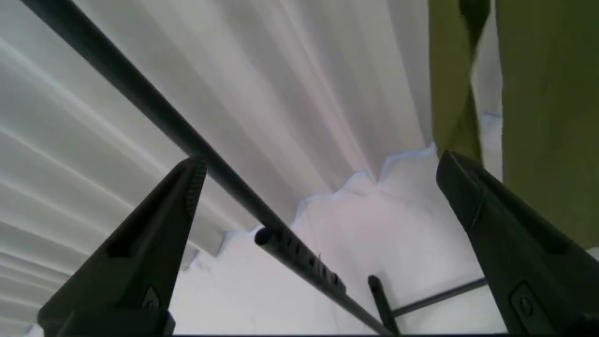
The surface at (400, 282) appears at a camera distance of 94.9 centimeters.
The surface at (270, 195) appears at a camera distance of 115.4 centimeters.
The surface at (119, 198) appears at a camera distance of 100.2 centimeters.
